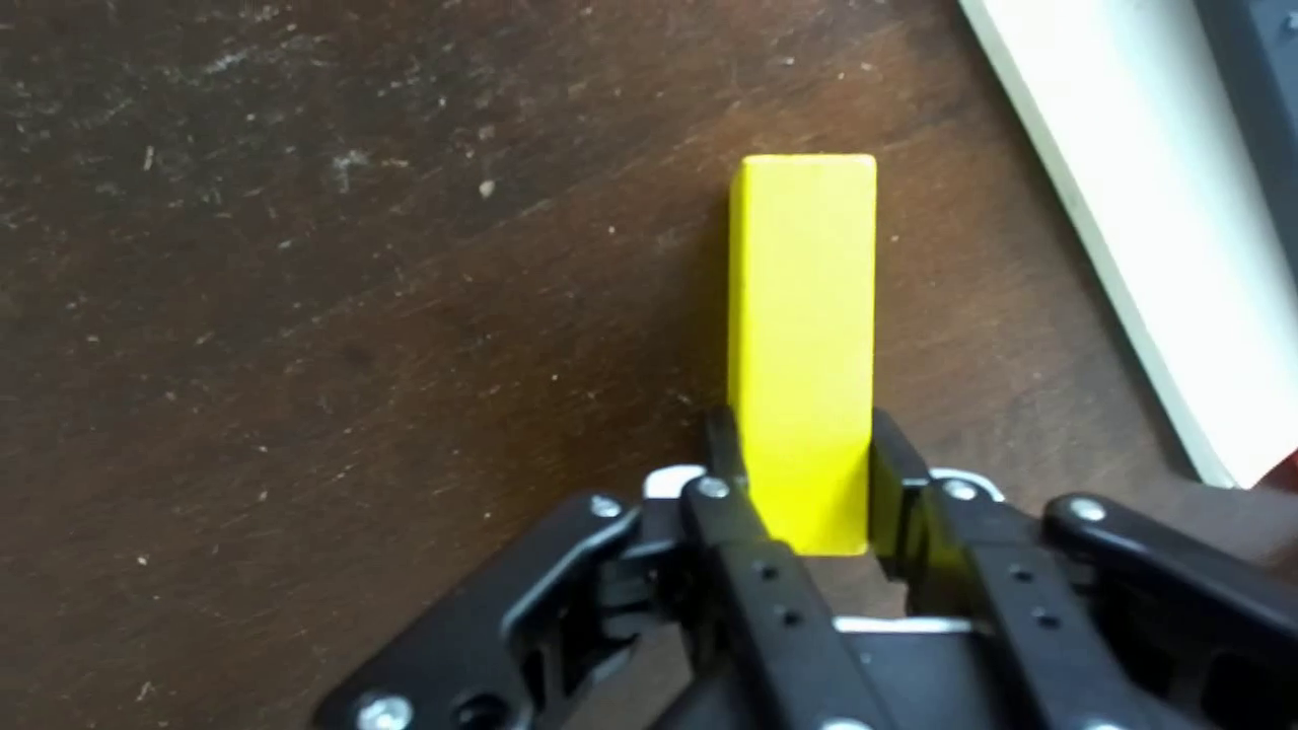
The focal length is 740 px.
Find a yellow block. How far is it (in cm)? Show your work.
Position in the image: (807, 315)
Opposite edges: (727, 354), (874, 356)
Apparent span = √((874 - 727)² + (356 - 354)²) = 147 px
Physical span ≈ 3.0 cm
Distance = focal length · physical span / apparent span = 740 · 3.0 / 147 = 15.1 cm
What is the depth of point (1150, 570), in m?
0.107
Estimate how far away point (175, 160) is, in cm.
16.0
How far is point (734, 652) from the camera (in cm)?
8.6
